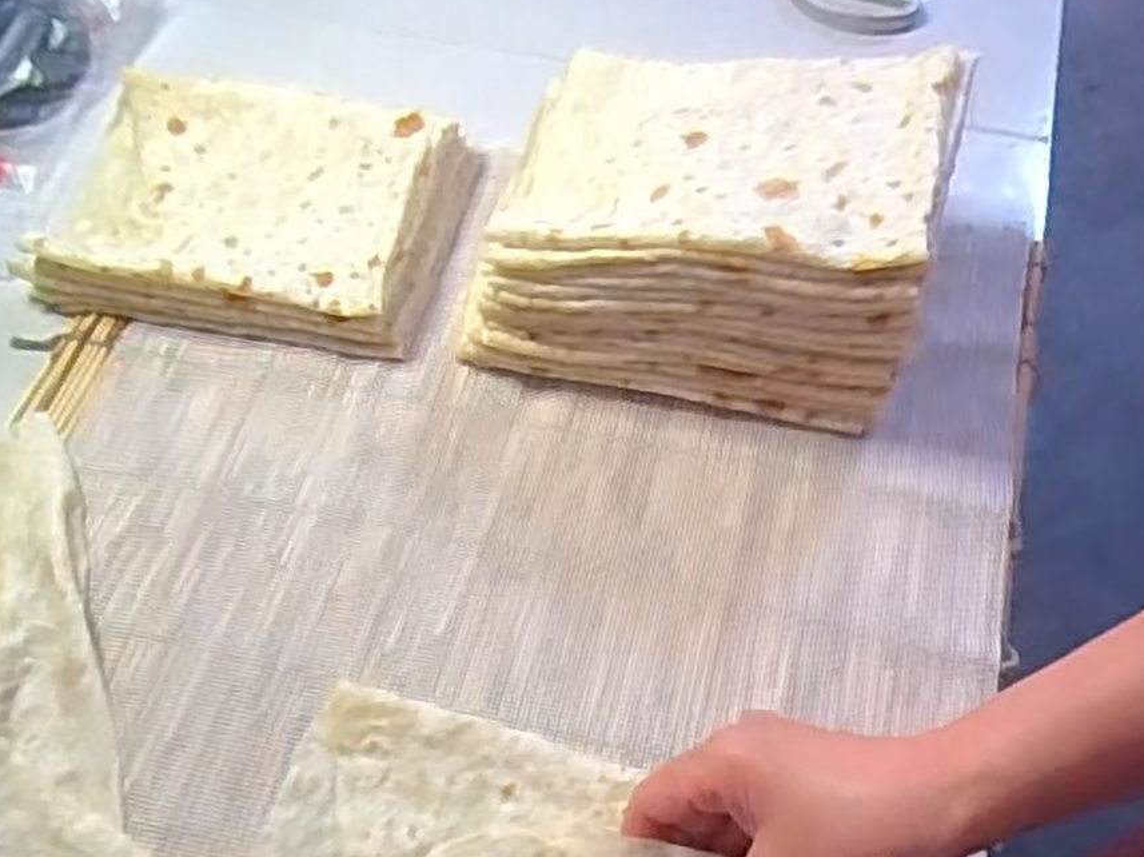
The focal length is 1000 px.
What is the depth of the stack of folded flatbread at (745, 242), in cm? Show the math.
Edges: (483, 242), (935, 242)
Actual size ≈ 23.6 cm
Size in pixels = 935 − 483 = 452 px
Distance from the camera = focal length × actual size ÷ size in pixels = 1000 × 23.6 ÷ 452 = 52.2 cm
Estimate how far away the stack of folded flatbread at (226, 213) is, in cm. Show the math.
Edges: (73, 190), (451, 242)
Actual size ≈ 21.9 cm
Size in pixels = √((451 − 73)² + (242 − 190)²) = 382 px
Distance from the camera = focal length × actual size ÷ size in pixels = 1000 × 21.9 ÷ 382 = 57.3 cm
